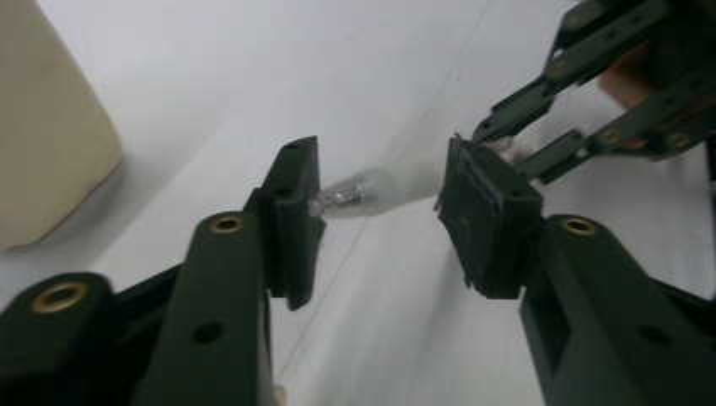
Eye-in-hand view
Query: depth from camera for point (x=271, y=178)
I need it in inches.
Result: ~3.6 inches.
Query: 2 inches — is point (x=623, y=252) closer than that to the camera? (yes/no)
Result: No.
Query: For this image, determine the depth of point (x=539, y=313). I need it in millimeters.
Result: ~79 millimeters.
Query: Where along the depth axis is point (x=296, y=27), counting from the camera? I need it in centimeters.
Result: ~29.6 centimeters.
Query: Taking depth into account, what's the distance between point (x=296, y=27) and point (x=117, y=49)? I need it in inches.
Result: ~5.1 inches.
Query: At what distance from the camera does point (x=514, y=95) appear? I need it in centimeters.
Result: ~16.3 centimeters.
